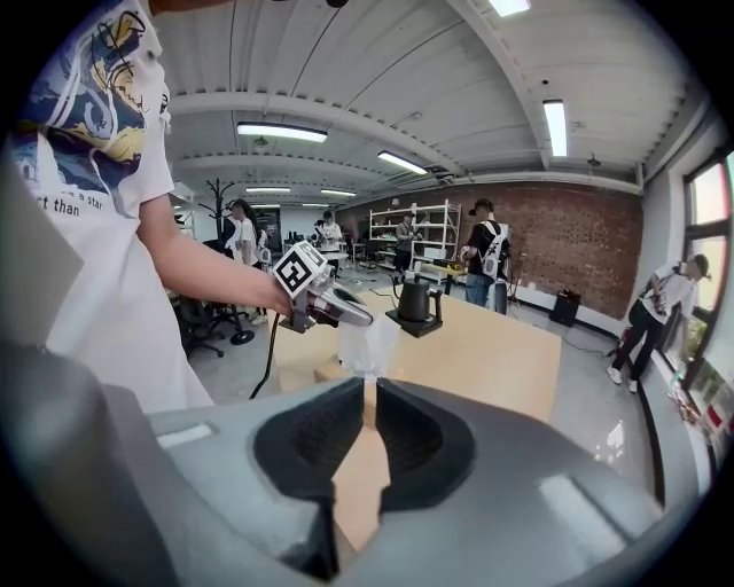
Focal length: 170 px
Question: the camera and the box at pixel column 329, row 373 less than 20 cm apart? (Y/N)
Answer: N

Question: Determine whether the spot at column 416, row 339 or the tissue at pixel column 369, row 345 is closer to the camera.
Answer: the tissue at pixel column 369, row 345

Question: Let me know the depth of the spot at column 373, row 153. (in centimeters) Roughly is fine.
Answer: 304 cm

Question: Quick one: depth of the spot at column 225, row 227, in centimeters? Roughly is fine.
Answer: 136 cm

